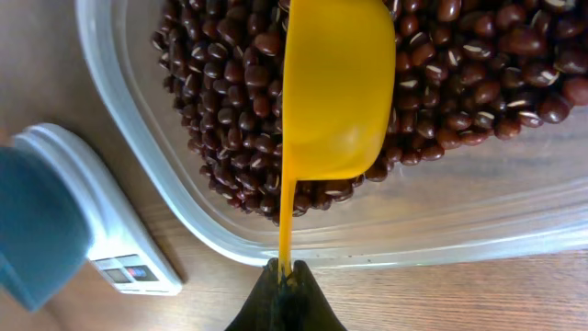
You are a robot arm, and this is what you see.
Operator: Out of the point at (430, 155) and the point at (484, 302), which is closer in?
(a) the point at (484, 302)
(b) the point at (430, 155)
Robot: b
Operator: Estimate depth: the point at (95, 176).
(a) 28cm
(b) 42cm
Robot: a
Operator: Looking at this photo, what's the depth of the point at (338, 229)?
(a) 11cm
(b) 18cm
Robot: b
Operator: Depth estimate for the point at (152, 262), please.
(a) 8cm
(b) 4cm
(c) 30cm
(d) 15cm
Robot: c
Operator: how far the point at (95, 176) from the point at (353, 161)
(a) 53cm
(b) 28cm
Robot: b
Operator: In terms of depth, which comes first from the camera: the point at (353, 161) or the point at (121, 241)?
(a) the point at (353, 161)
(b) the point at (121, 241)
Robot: a
